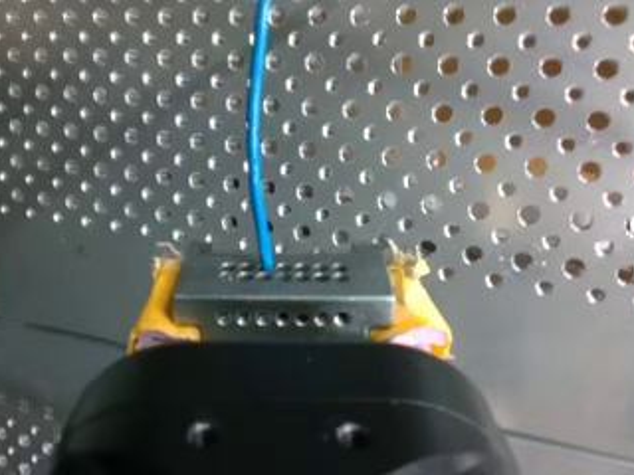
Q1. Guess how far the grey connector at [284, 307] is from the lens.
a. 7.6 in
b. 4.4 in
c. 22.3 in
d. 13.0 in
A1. b.

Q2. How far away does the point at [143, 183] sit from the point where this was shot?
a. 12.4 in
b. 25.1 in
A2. a.

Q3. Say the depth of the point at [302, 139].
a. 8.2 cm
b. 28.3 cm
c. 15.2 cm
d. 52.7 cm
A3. b.

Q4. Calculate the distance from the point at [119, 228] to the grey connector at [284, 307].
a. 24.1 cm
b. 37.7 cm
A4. a.

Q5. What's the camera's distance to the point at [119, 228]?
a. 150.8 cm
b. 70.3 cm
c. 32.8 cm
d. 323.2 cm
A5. c.

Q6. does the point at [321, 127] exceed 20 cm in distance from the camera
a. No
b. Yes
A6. b.

